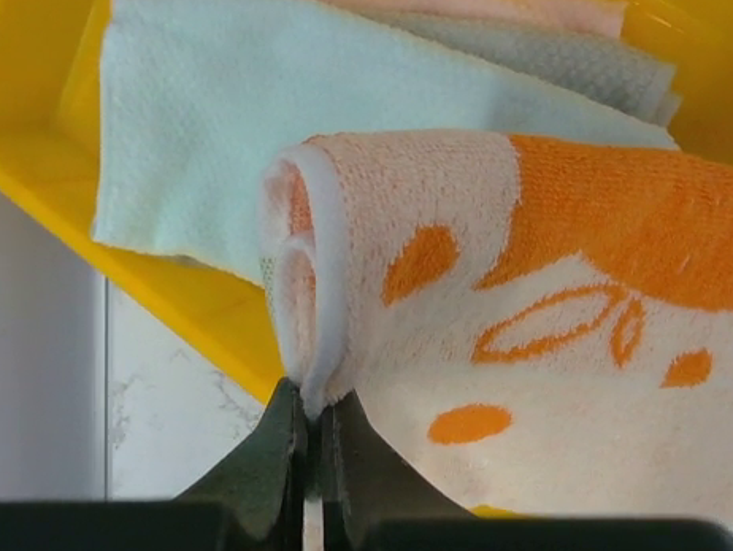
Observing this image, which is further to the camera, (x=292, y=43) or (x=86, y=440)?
(x=86, y=440)

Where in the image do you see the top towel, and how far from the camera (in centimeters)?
(570, 323), 15.1 centimeters

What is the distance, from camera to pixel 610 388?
165mm

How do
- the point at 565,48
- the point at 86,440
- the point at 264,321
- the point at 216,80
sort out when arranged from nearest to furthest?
the point at 565,48
the point at 216,80
the point at 264,321
the point at 86,440

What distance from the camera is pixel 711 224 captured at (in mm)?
149

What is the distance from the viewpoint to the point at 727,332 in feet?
0.534

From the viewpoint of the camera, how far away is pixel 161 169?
0.285 m

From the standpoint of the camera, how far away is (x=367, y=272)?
4.58 inches

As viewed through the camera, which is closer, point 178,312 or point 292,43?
point 292,43

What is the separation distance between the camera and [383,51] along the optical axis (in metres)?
0.241

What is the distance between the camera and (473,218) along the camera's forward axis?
0.127 m

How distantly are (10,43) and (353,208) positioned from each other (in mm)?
294

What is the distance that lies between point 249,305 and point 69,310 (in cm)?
17.3

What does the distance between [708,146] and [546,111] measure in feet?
0.277

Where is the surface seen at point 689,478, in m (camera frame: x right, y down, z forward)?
(0.096, 0.061, 0.188)

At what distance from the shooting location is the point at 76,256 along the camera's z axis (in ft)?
1.318

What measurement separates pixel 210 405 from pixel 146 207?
14.3 centimetres

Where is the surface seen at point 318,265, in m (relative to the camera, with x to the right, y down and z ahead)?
(-0.009, -0.002, 0.113)
